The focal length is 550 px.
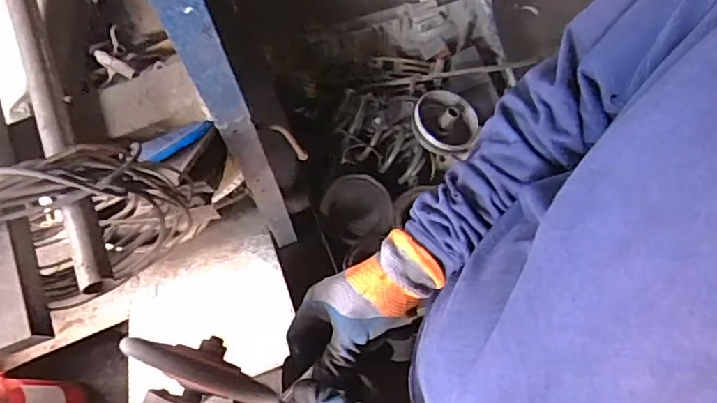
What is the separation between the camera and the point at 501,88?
169.5cm

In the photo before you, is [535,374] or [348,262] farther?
[348,262]

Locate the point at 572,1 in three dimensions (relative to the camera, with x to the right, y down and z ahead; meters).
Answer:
(0.747, -0.699, 1.921)

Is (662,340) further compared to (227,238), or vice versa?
(227,238)

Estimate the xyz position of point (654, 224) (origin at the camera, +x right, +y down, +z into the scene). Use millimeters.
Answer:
(148, 11, 276)

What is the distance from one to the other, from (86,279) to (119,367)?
0.981 meters

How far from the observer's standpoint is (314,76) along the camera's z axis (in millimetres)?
1609

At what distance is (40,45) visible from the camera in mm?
731

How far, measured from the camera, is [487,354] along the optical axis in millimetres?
362

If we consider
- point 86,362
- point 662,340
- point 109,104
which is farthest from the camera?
point 86,362

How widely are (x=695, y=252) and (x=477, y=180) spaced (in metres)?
0.245

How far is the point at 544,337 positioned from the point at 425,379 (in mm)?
141

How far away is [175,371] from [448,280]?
0.242m

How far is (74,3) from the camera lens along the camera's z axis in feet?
4.081

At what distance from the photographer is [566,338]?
319mm

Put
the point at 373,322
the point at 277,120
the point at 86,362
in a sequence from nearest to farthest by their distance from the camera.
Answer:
the point at 373,322, the point at 86,362, the point at 277,120

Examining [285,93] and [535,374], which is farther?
[285,93]

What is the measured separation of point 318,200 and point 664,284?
1408mm

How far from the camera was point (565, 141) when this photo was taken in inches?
18.45

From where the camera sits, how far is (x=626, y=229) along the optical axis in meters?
0.294

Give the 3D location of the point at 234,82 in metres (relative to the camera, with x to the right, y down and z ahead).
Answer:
(-0.161, -0.154, 0.716)

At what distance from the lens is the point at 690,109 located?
0.894ft

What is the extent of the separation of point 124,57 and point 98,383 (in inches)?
34.11
